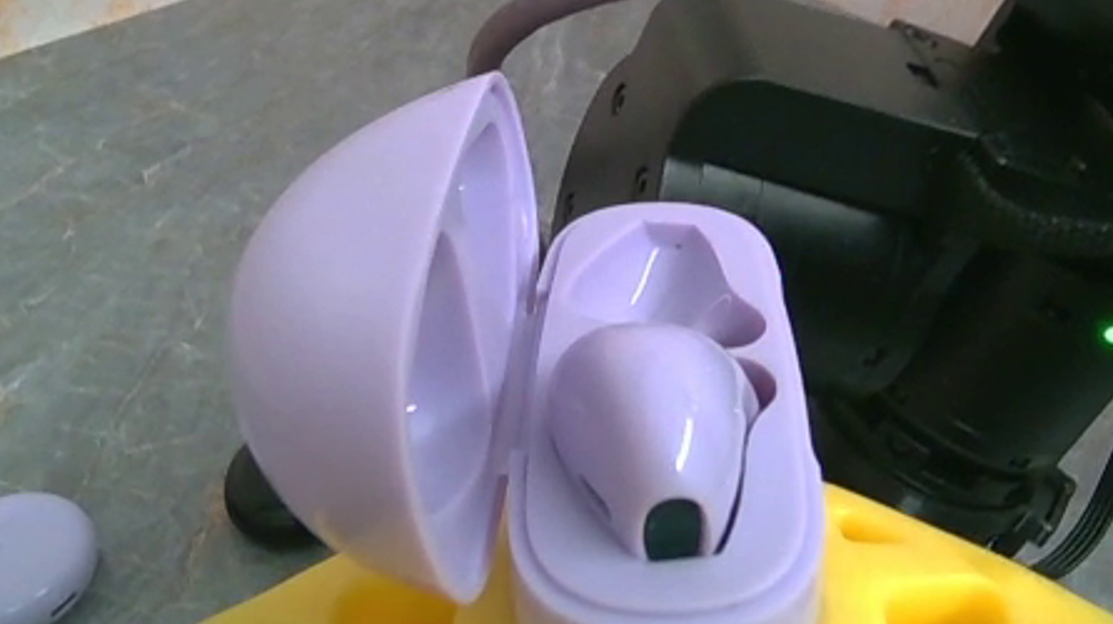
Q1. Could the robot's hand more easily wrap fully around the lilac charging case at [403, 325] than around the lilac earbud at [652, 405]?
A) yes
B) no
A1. B)

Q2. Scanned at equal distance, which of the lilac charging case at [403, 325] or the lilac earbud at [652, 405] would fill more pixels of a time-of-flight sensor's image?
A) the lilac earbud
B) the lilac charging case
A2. B)

